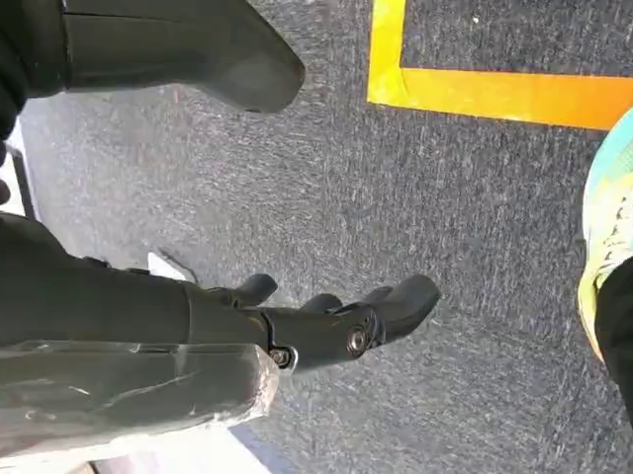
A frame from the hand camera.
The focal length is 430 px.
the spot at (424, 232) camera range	74.5 cm
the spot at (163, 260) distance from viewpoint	149.5 cm
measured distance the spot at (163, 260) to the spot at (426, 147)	109.1 cm
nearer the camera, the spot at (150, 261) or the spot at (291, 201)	The spot at (291, 201)
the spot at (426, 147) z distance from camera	70.5 cm
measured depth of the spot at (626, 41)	49.3 cm
